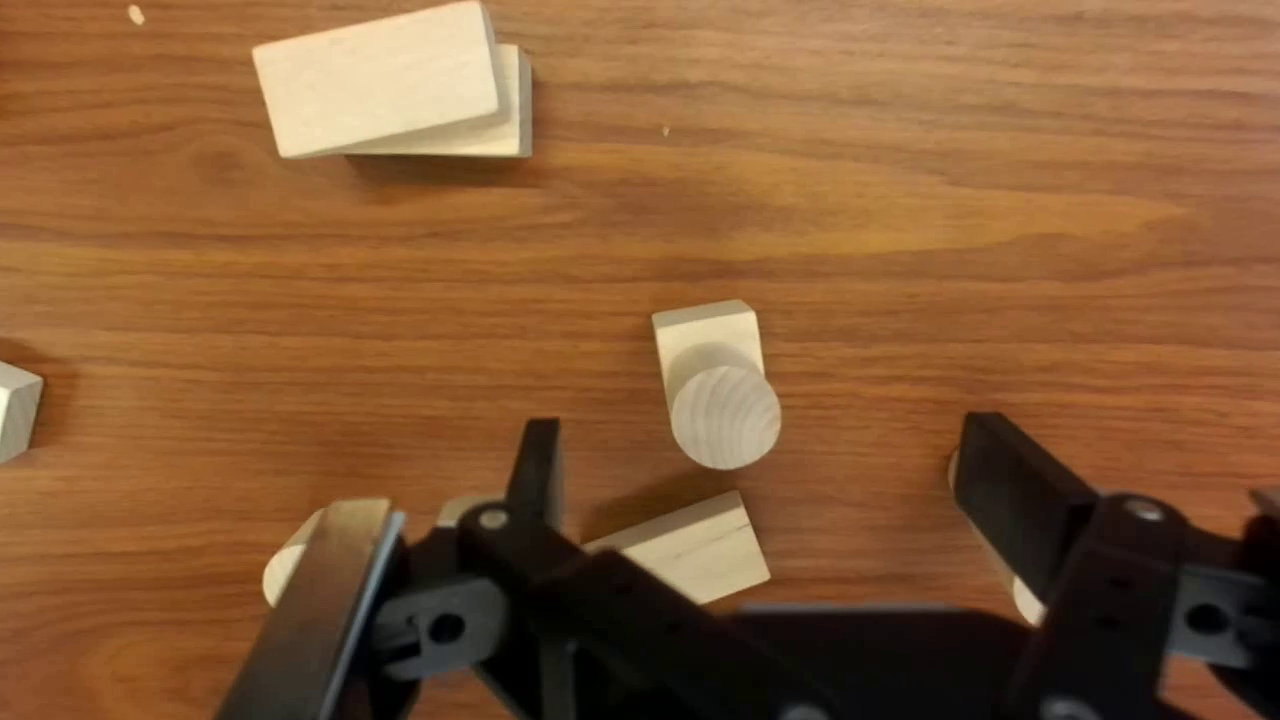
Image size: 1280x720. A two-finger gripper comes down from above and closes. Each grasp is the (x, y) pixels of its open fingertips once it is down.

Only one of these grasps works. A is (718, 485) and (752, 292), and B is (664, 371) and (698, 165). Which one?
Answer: A

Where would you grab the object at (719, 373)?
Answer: [[631, 383], [797, 371]]

